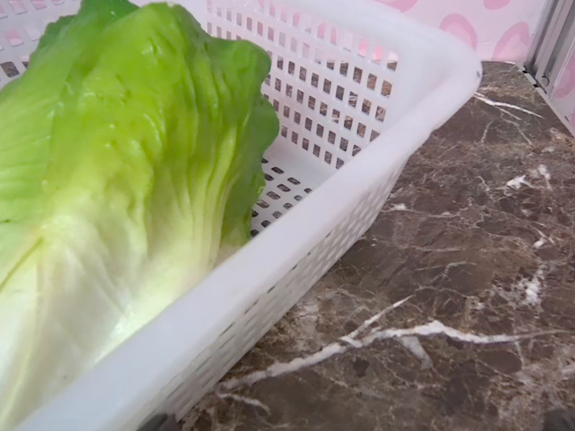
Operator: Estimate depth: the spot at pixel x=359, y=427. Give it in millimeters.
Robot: Its depth is about 160 mm.
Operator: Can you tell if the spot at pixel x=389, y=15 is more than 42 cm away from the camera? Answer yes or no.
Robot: No.
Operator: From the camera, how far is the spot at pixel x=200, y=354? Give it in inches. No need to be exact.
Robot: That's 3 in.
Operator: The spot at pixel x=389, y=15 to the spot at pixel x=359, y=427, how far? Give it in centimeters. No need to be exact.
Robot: It's about 19 cm.
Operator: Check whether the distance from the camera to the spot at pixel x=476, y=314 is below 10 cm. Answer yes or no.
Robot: No.
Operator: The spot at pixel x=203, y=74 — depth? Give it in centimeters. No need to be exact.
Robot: Looks like 16 cm.
